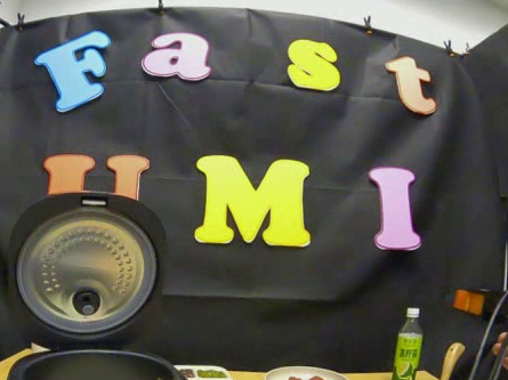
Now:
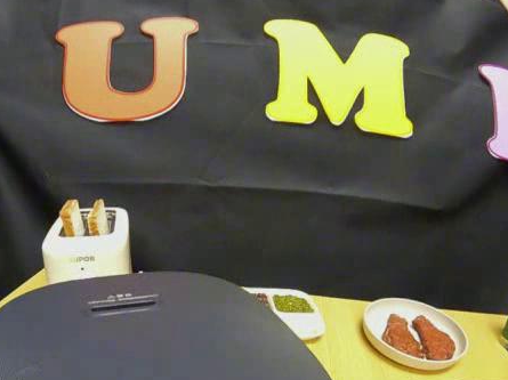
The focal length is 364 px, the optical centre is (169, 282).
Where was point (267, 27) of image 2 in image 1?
[199, 164]
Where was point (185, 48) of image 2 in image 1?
[138, 183]
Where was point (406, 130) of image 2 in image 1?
[305, 240]
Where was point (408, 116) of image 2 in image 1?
[306, 228]
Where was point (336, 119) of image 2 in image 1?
[248, 237]
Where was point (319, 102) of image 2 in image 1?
[235, 224]
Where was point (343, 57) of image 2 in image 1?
[255, 184]
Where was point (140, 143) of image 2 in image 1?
hidden
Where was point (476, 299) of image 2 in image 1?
[386, 368]
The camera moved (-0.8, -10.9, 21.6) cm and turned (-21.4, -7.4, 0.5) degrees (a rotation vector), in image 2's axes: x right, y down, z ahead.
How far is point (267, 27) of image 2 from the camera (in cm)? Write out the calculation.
Same point in image 1: (199, 164)
Lens distortion: too large to triangulate
Depth ≈ 54.4 cm
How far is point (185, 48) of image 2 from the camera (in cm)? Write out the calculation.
Same point in image 1: (138, 183)
Lens distortion: too large to triangulate
Depth ≈ 59.4 cm
